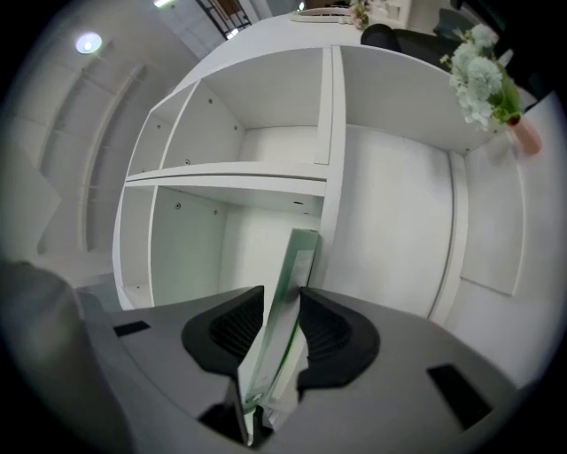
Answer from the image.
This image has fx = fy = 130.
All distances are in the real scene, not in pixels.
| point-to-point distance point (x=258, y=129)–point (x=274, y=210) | 321 millimetres |
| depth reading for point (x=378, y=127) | 314 millimetres |
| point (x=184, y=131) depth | 232 millimetres |
